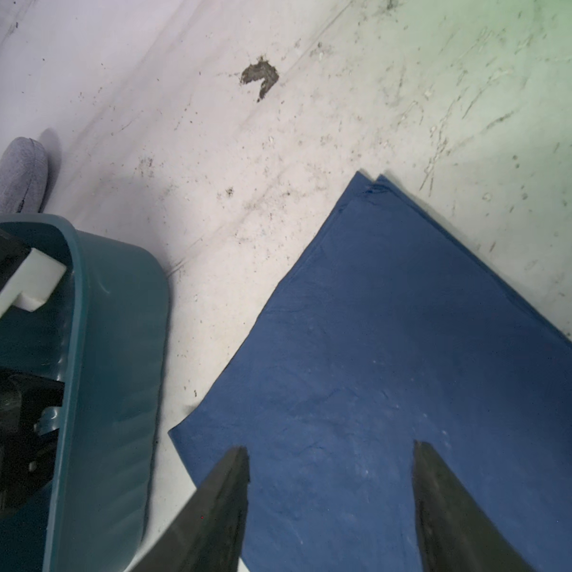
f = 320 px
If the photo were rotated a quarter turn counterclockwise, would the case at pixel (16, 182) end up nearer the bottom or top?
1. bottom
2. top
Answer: 1.
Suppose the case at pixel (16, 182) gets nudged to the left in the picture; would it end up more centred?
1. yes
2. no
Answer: 2.
